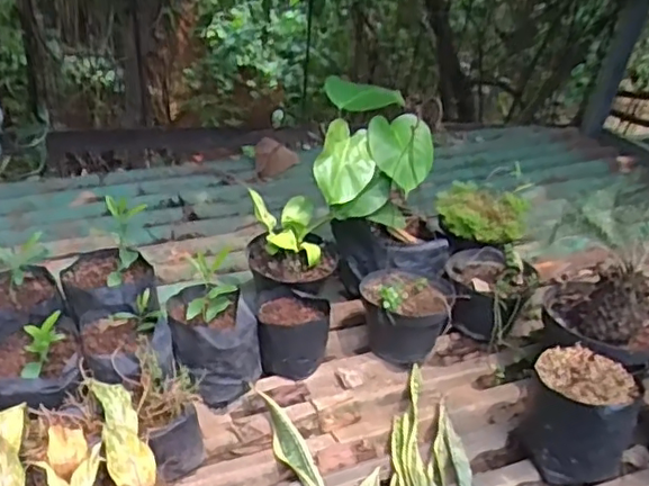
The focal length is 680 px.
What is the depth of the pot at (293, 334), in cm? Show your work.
Opposite edges: (290, 289), (290, 380)
Physical size ≈ 16.9 cm
Size in the image = 380 − 289 = 91 px
Depth = focal length × physical size ÷ size in the image = 680 × 16.9 ÷ 91 = 126.3 cm
